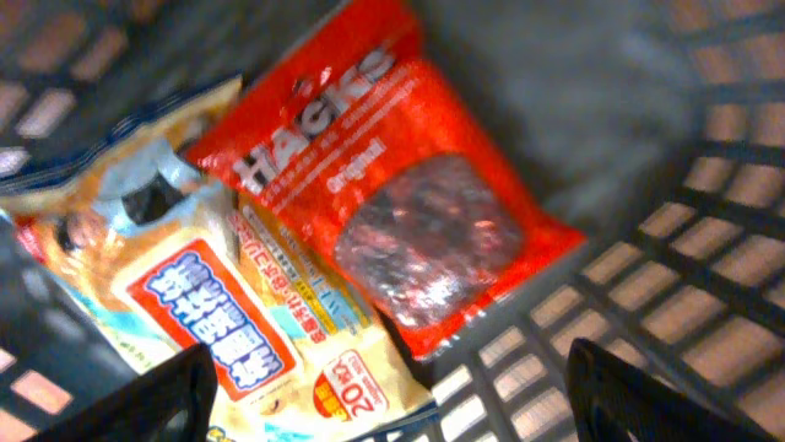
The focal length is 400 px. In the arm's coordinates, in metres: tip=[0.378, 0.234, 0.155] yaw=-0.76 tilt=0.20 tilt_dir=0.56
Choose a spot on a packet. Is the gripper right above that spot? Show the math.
Packet: at (352, 145)
Going straight down, the gripper lands at: (381, 239)
Error right in the image ≈ -0.013 m
Error up in the image ≈ 0.044 m
Image right, in the arm's axes = (cos(yaw), sin(yaw)) = (cos(-0.76), sin(-0.76)) = (0.725, -0.689)
Image up, in the arm's axes = (-sin(yaw), cos(yaw)) = (0.689, 0.725)
Move = error right * image right + error up * image up = -0.013 * (0.725, -0.689) + 0.044 * (0.689, 0.725) = (0.021, 0.041) m
Goal = tip + move = (0.378, 0.234) + (0.021, 0.041) = (0.399, 0.275) m
Distance to move = sqrt(0.021^2 + 0.041^2) = 0.046 m
Lined up (within 0.02 m)? 0.046 >= 0.02, so no
